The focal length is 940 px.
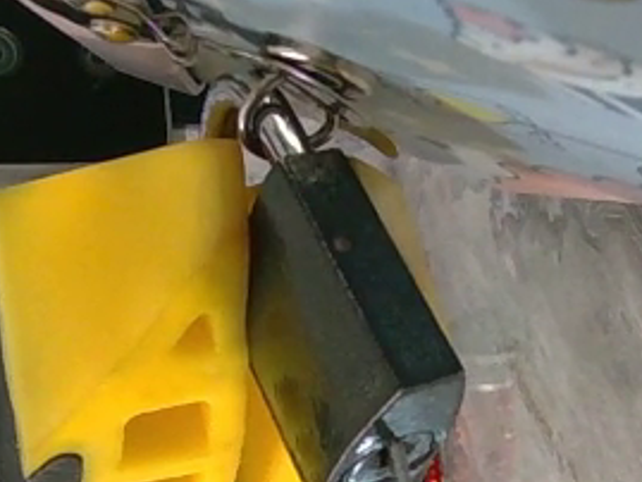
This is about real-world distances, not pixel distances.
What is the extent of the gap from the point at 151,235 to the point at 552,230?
0.752ft

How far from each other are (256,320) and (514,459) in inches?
12.08

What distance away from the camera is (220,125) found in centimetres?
11.9

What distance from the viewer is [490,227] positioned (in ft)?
1.322

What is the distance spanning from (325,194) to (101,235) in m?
0.026

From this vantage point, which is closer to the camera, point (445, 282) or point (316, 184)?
point (316, 184)

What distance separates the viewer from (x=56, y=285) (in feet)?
0.349

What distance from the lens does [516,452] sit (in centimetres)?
38.3

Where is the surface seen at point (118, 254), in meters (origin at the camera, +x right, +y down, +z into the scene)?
(-0.021, 0.002, 0.105)

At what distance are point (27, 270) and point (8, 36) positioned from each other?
3.34 inches

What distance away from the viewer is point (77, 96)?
18.6cm

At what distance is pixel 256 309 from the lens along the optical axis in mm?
108

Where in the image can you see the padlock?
(340, 328)

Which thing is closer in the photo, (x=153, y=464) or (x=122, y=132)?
(x=153, y=464)

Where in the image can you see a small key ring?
(321, 125)

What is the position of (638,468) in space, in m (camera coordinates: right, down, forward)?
(0.087, 0.063, 0.243)

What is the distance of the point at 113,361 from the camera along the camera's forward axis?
0.330 ft

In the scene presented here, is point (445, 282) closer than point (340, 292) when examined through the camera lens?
No

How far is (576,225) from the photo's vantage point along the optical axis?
0.285m
